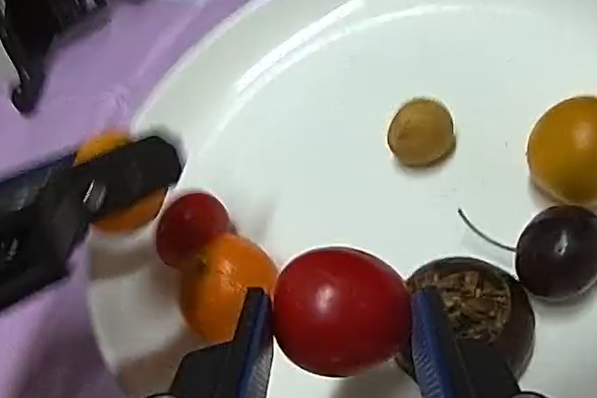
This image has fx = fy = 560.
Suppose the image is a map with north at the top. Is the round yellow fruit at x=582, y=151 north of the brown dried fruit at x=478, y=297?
Yes
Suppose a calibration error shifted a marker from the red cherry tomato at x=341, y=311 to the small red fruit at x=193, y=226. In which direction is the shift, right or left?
Left
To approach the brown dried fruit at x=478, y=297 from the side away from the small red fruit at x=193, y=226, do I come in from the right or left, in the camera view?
Right
